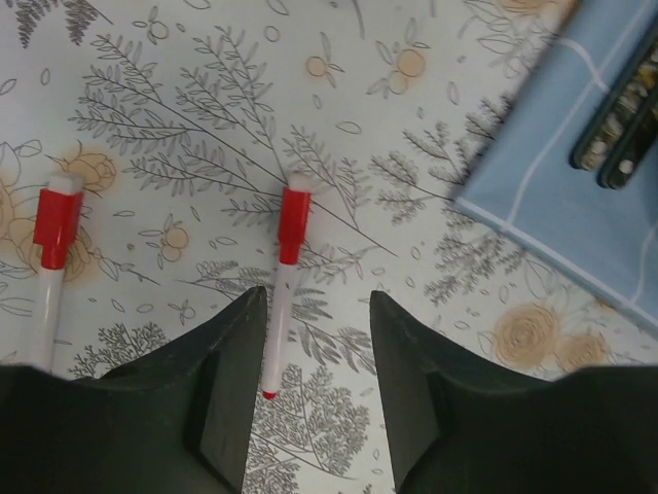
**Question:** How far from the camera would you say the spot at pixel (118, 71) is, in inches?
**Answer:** Looks like 6.4 in.

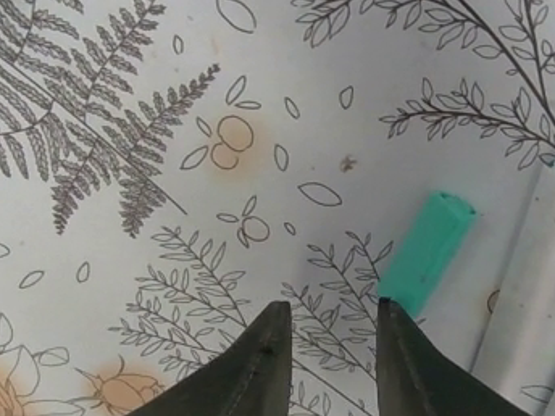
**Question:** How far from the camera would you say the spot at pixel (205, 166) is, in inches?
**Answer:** Looks like 6.1 in.

